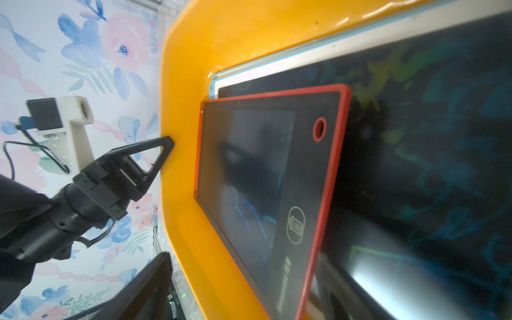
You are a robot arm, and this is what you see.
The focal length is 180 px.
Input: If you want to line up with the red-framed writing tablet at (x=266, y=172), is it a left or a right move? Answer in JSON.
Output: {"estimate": "right"}
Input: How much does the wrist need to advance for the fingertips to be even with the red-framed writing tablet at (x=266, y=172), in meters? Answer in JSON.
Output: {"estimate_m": 0.06}
